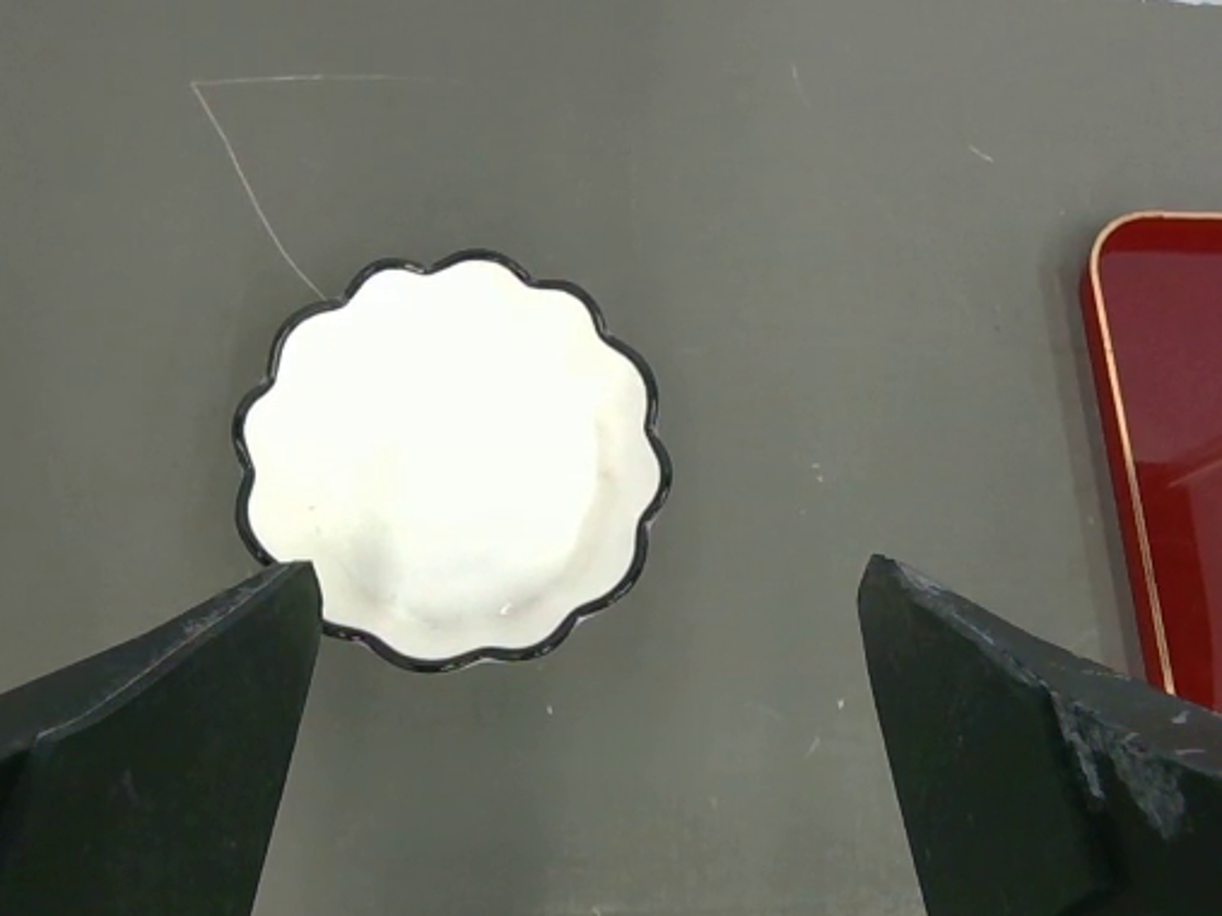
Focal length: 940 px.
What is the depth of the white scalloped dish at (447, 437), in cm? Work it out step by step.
Actual size ≈ 13.6 cm
Opposite edges: (320, 304), (582, 616)
Size in the image = √((582 - 320)² + (616 - 304)²) = 407 px
Depth = focal length · actual size / size in the image = 940 · 13.6 / 407 = 31.4 cm
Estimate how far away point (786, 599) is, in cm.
34.8
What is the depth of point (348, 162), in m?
0.380
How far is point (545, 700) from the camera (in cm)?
33.1
